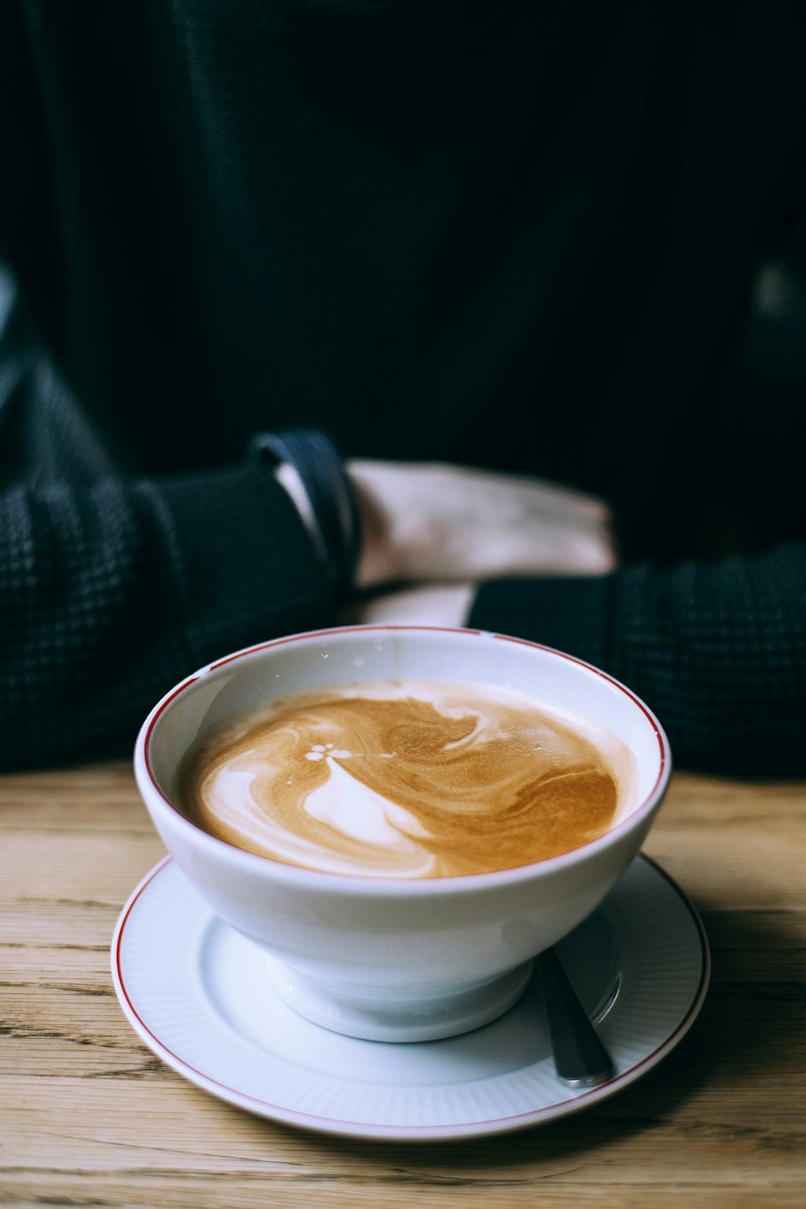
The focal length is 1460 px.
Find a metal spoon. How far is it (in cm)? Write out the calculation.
Location: (571, 1029)
Edge pixels: (544, 952), (592, 1086)
Apparent size = √((592 − 544)² + (1086 − 952)²) = 142 px
Physical size ≈ 3.6 cm
Depth = focal length × physical size / apparent size = 1460 × 3.6 / 142 = 37.0 cm
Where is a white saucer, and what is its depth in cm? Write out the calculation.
Location: (417, 1078)
Edge pixels: (132, 1020), (697, 1011)
Apparent size = √((697 − 132)² + (1020 − 1011)²) = 565 px
Physical size ≈ 14.8 cm
Depth = focal length × physical size / apparent size = 1460 × 14.8 / 565 = 38.2 cm
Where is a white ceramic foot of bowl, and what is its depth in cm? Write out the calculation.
Location: (398, 1013)
Edge pixels: (277, 991), (511, 1006)
Apparent size = √((511 − 277)² + (1006 − 991)²) = 234 px
Physical size ≈ 6.1 cm
Depth = focal length × physical size / apparent size = 1460 × 6.1 / 234 = 38.1 cm
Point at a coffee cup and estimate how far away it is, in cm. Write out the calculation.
Location: (402, 916)
Edge pixels: (156, 826), (641, 841)
Apparent size = √((641 − 156)² + (841 − 826)²) = 485 px
Physical size ≈ 12.2 cm
Depth = focal length × physical size / apparent size = 1460 × 12.2 / 485 = 36.7 cm
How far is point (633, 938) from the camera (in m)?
0.417
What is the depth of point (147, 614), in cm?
57.8
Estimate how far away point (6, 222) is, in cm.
83.7
